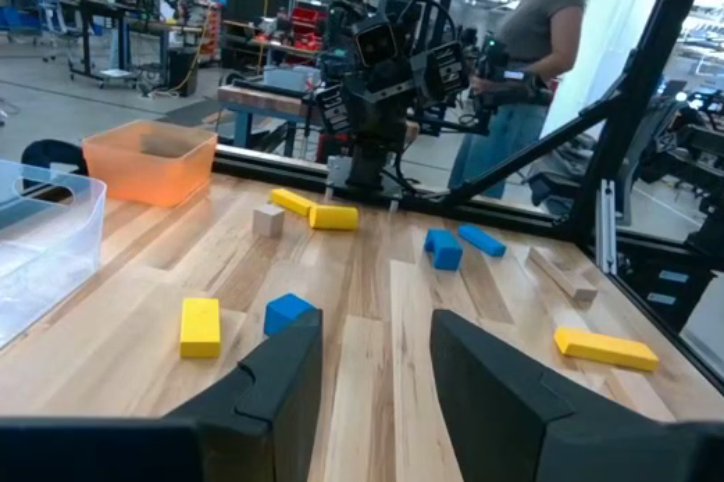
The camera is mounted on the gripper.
Q: Which way does the yellow block near x=582, y=345 slide in the picture if it's pulled toward the blue block near x=286, y=303, left or right?
A: left
Q: To centre the yellow block near x=582, y=345 in a zoomed-in view, which direction should the view window pan, left or right?
A: right
